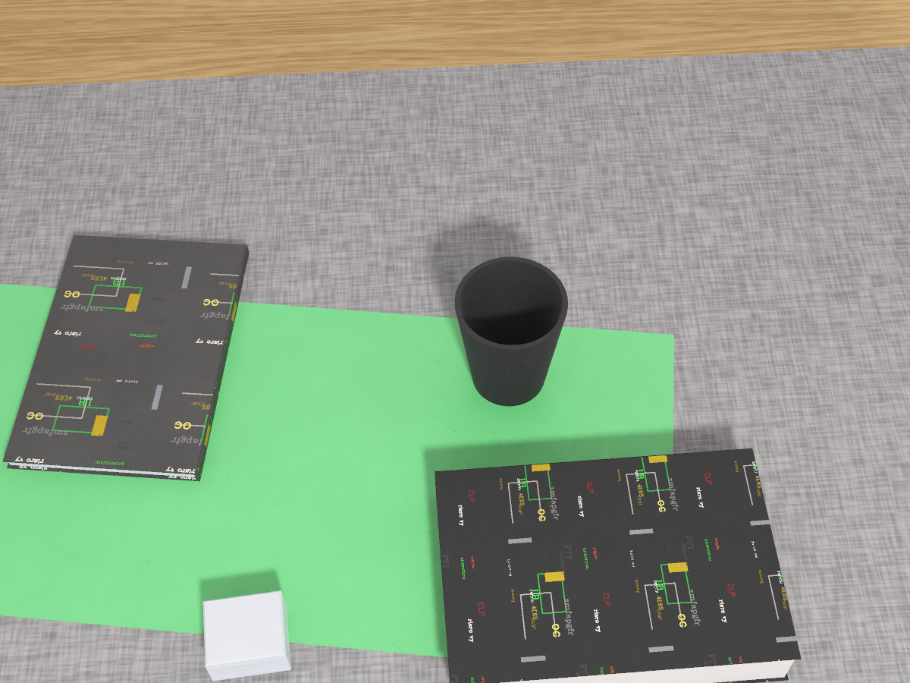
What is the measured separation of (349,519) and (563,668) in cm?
15.9

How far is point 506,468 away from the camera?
723 mm

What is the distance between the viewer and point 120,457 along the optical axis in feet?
2.487

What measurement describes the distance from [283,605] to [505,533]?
0.417 ft

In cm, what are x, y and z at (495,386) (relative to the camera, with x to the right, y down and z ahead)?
(2.4, 2.7, 76.2)

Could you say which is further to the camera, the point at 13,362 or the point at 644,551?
the point at 13,362

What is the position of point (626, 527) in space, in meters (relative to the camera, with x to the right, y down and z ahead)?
(0.094, 0.102, 0.702)

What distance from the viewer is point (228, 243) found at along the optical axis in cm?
85.9

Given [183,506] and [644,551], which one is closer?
[644,551]

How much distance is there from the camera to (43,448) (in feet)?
2.501

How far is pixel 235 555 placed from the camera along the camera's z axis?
0.732 metres

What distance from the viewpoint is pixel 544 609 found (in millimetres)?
676

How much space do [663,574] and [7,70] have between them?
6.101 ft

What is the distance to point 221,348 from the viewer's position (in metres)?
0.800

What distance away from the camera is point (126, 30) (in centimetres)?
226.0

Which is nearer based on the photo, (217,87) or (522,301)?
(522,301)

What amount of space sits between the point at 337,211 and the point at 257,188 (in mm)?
61
